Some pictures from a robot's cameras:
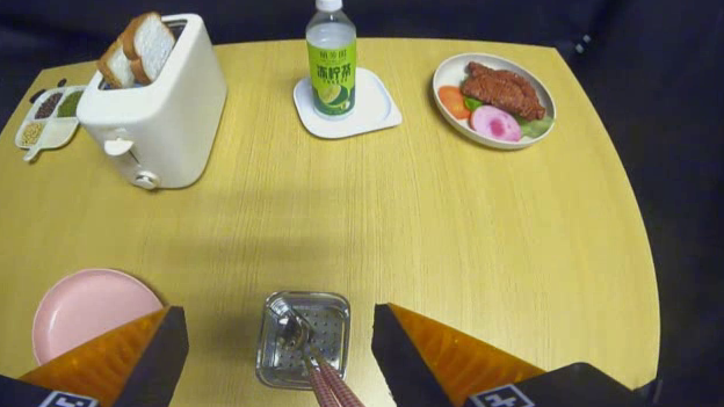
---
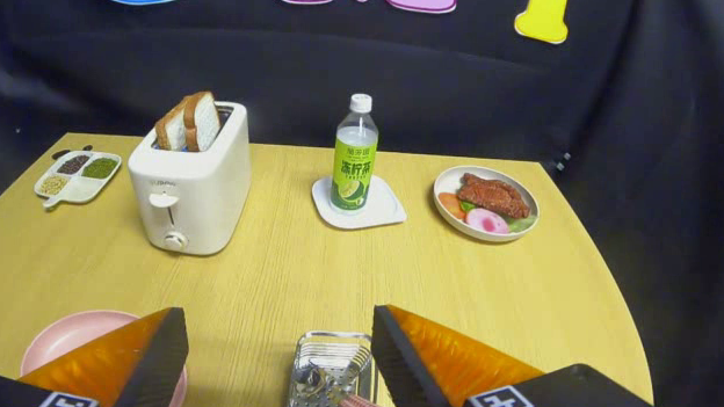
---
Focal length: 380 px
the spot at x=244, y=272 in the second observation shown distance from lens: 50.5 cm
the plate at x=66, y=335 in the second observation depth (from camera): 33.8 cm
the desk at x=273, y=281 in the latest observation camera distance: 49.6 cm
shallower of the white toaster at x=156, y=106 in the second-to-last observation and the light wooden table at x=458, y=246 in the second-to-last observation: the white toaster
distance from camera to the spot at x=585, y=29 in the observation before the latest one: 67.9 cm
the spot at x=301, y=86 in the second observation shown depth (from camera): 75.6 cm
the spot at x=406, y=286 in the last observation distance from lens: 50.2 cm
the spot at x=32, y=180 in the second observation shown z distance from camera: 58.4 cm
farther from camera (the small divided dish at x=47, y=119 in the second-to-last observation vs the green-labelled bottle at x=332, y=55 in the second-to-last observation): the small divided dish
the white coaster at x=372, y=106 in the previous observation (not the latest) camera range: 54.6 cm
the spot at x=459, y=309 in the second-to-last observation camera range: 39.0 cm
